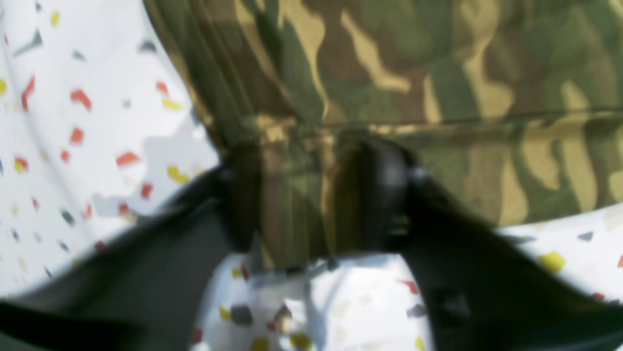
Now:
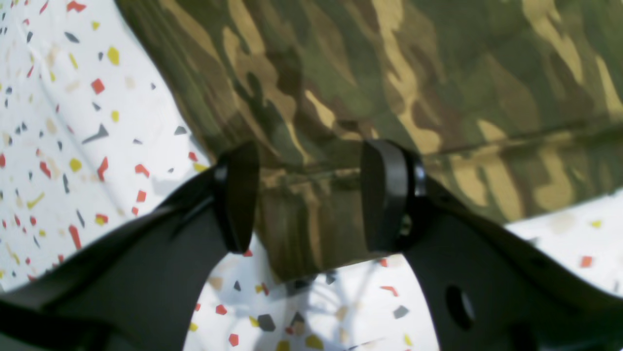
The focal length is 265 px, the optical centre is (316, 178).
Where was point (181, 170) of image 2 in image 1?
[143, 107]
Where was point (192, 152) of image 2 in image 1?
[162, 81]
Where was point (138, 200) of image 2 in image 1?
[72, 141]
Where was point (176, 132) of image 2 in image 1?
[140, 49]
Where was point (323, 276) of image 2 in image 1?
[326, 261]
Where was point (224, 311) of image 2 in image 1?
hidden
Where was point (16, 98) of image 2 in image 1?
out of view
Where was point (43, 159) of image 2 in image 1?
out of view
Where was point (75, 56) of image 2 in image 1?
out of view
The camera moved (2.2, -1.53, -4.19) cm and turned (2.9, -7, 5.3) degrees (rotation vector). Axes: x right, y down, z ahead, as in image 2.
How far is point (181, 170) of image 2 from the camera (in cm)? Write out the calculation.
Same point in image 1: (143, 107)
Lens distortion: small
Without the rotation = (143, 107) rotated by (-2.9, 7, -5.3) degrees = (183, 139)
Disparity in y = 139 - 170 = -31 px
Pixels from centre = 139 - 178 = -39 px
Depth = (focal length * move down - pixels from centre * move ahead) / disparity = (265 * (-1.53) - (-39) * (-4.19)) / (-31) = (-405.45 - 163.41) / (-31) = -568.86 / (-31) = 18.4 cm
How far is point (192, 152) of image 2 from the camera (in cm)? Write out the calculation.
Same point in image 1: (162, 81)
Lens distortion: small
Without the rotation = (162, 81) rotated by (-2.9, 7, -5.3) degrees = (198, 113)
Disparity in y = 113 - 152 = -39 px
Pixels from centre = 113 - 178 = -65 px
Depth = (focal length * move down - pixels from centre * move ahead) / disparity = (265 * (-1.53) - (-65) * (-4.19)) / (-39) = (-405.45 - 272.35) / (-39) = -677.8 / (-39) = 17.4 cm
